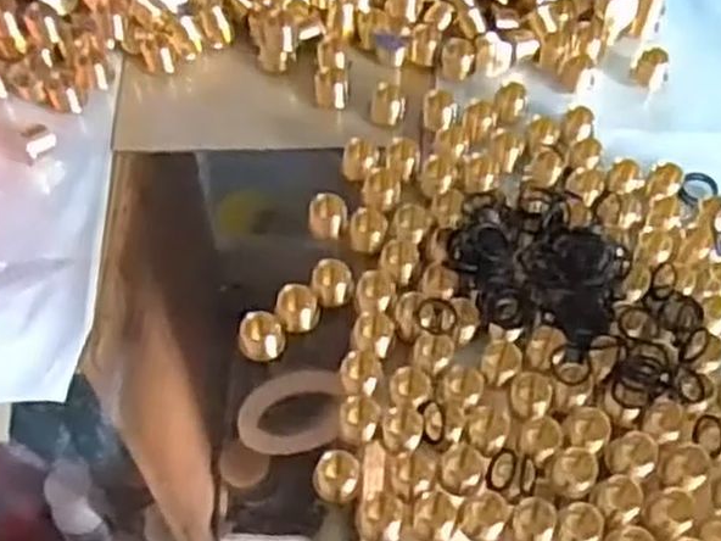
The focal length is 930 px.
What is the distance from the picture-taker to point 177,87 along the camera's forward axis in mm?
540

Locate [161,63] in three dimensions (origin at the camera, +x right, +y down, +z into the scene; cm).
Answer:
(-11.4, -11.7, 53.3)

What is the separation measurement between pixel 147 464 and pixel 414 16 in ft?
1.014

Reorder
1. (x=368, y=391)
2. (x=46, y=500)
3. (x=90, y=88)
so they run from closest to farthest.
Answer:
(x=368, y=391) → (x=90, y=88) → (x=46, y=500)

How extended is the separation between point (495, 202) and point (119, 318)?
201mm

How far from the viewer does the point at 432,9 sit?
54.3 cm

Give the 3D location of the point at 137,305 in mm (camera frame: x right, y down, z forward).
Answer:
(-126, 20, 524)

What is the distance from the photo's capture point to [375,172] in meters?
0.481

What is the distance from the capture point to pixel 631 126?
52.6cm

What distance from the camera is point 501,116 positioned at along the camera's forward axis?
0.512m

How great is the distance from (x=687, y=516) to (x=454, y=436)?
10.5 cm

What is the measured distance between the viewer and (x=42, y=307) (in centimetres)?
45.7

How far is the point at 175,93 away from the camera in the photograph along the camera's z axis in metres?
0.537

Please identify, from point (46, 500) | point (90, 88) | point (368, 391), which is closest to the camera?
point (368, 391)

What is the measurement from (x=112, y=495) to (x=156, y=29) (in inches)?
18.91

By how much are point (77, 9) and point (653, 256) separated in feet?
1.135

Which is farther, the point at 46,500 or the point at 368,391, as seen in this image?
the point at 46,500

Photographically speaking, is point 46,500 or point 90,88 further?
point 46,500

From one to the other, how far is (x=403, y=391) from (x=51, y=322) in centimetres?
17.5

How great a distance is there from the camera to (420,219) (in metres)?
0.472

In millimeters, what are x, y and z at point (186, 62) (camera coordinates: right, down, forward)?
(-99, -118, 535)

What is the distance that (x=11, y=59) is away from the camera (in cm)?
52.7
